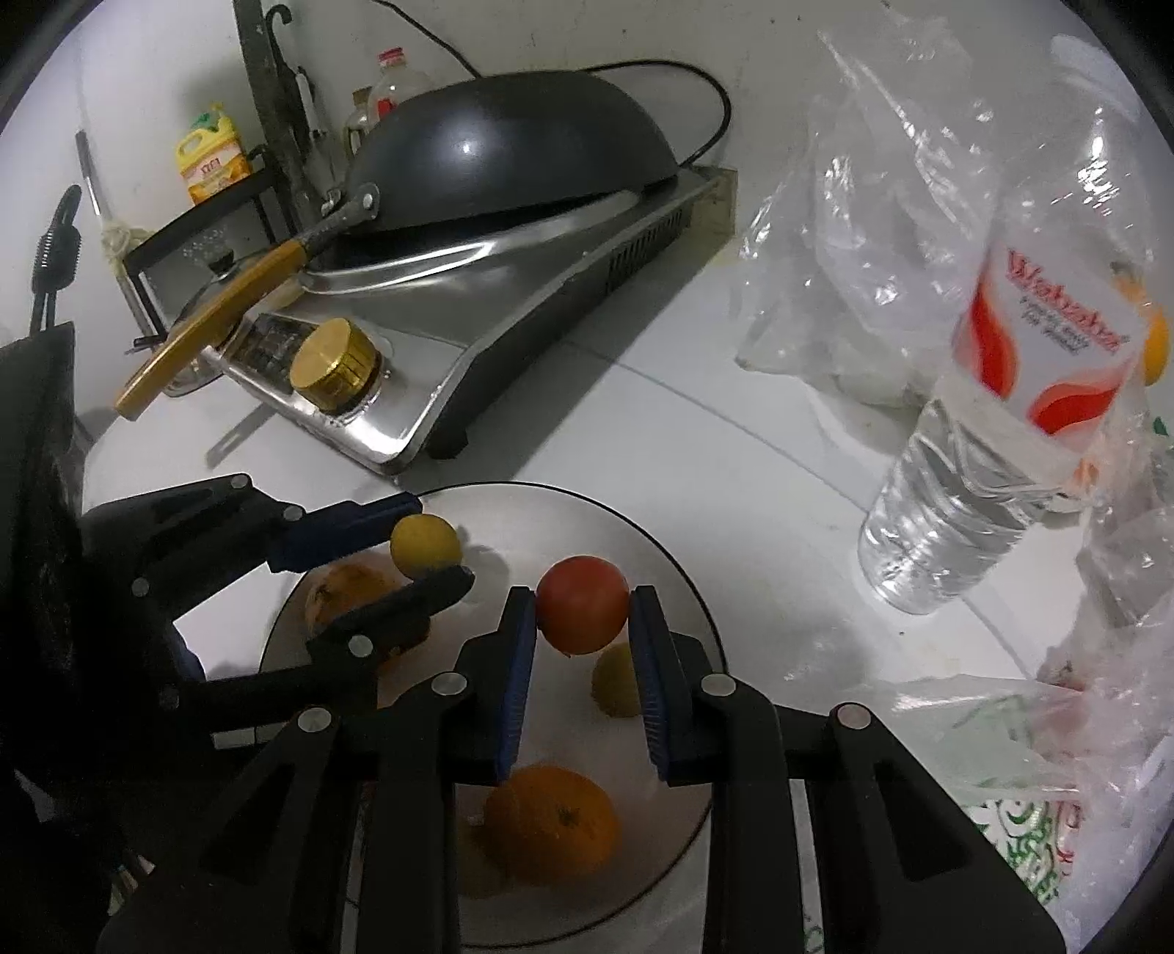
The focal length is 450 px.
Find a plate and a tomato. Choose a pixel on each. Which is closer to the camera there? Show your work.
Plate: at (515, 531), depth ≈ 18.4 cm
Tomato: at (580, 591), depth ≈ 11.7 cm
Comparison: 11.7 < 18.4
Closer: tomato
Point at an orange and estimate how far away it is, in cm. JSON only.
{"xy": [552, 826], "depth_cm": 9.3}
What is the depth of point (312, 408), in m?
0.19
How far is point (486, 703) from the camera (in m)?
0.07
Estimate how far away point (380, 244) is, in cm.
25.4
